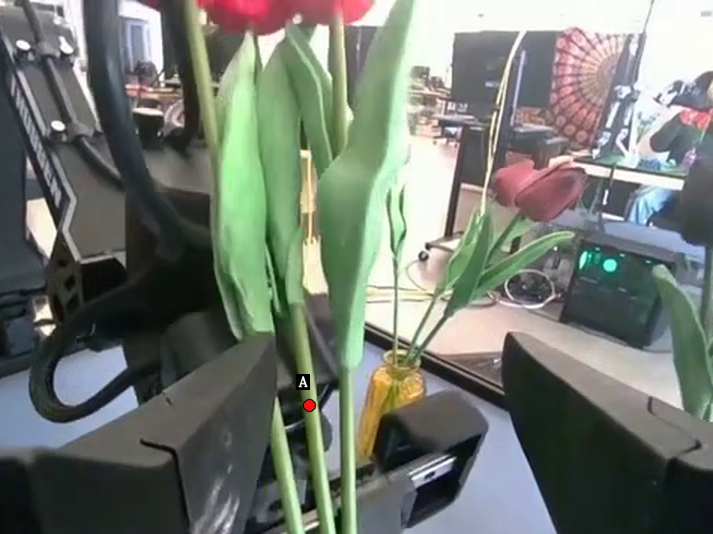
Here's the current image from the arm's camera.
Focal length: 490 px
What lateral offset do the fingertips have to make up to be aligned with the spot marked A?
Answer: 2.2 cm to the left.
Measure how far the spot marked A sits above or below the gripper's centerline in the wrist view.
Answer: 3.0 cm down.
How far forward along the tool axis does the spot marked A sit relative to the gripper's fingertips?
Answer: 2.3 cm.
